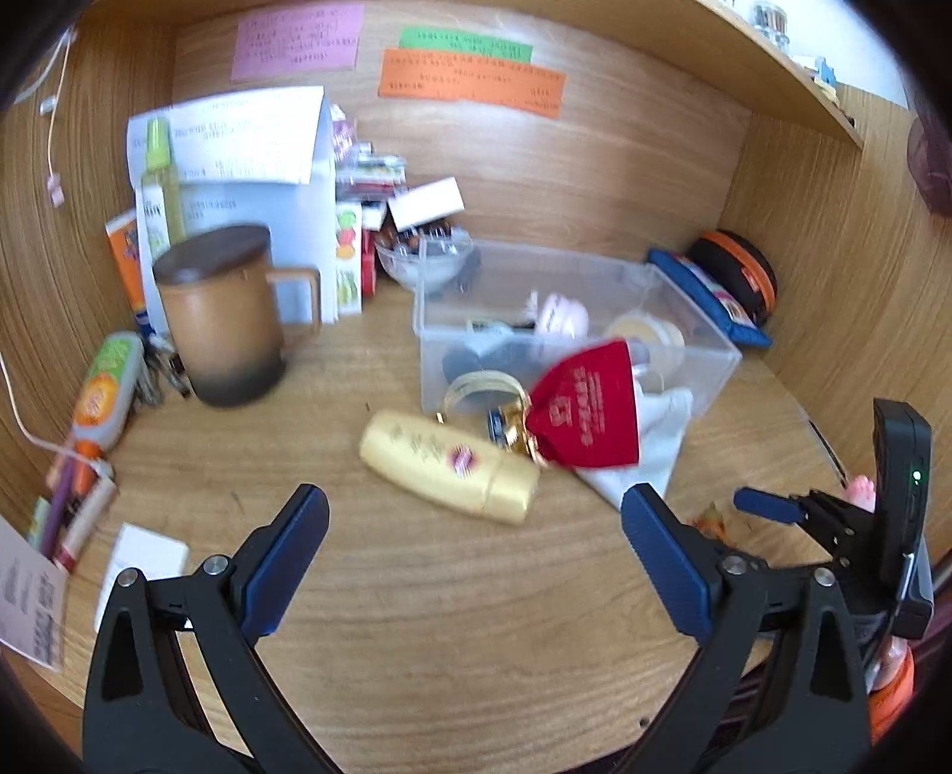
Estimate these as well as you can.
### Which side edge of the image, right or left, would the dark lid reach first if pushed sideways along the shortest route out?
Left

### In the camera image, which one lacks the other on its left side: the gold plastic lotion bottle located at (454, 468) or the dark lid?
The dark lid

